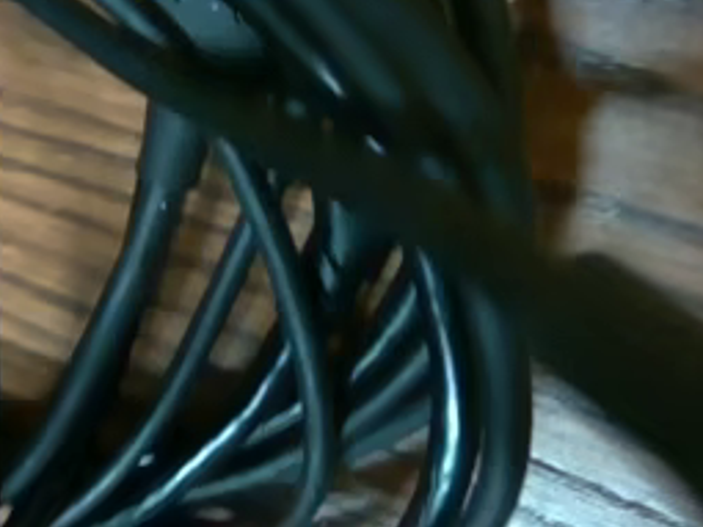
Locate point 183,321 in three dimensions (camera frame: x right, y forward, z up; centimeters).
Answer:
(-2.1, 11.0, -0.7)

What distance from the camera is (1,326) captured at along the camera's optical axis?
121mm

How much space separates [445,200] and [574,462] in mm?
34

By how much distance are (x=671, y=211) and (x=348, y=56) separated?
0.033 m

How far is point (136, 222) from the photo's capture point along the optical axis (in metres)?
0.102

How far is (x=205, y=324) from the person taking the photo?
10.2 cm

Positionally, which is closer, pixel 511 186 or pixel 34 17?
pixel 511 186

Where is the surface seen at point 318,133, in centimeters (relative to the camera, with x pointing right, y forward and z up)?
(-0.3, 8.5, 1.2)

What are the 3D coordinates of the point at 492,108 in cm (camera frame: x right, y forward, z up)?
(1.2, 8.3, 1.4)

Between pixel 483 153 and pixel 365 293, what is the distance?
21 millimetres

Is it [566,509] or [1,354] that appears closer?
[566,509]

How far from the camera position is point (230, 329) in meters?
0.107

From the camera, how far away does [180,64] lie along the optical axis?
0.091 meters

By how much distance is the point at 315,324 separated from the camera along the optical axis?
94mm

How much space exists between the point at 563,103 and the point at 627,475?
0.127 ft

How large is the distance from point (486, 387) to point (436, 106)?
2.7 cm

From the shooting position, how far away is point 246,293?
10.5 cm

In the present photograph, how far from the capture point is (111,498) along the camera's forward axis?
111mm

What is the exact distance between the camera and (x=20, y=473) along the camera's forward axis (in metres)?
0.112
